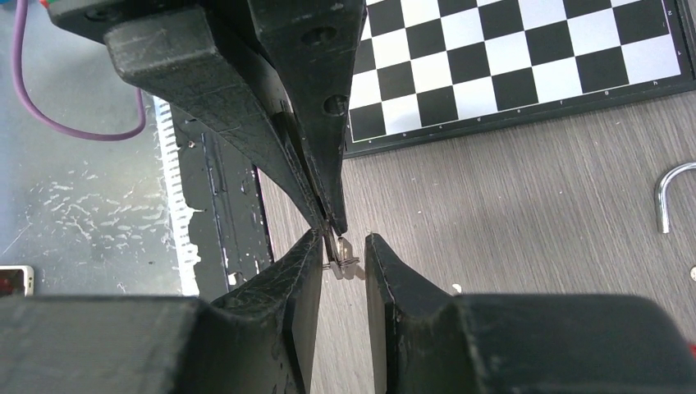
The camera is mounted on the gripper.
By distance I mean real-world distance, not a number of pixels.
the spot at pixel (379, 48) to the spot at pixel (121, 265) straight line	427 mm
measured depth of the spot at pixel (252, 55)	96 mm
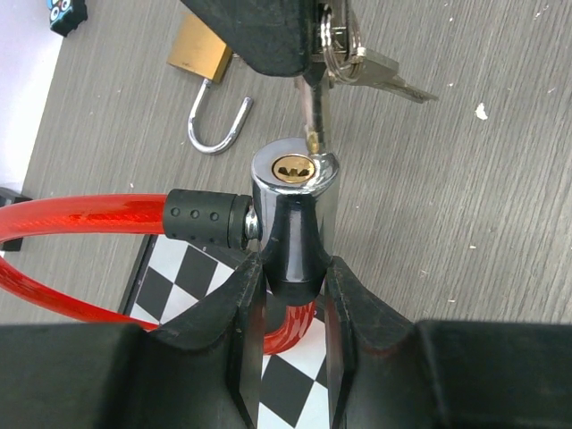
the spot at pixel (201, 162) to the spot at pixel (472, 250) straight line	234 mm
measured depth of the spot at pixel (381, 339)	70 mm
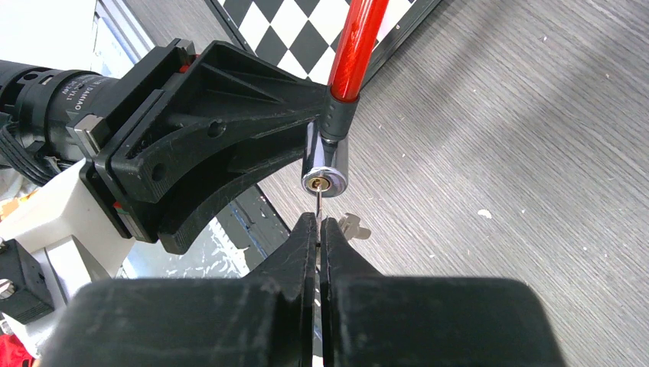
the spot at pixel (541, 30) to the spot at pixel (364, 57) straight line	162 mm
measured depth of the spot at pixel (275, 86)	189 mm
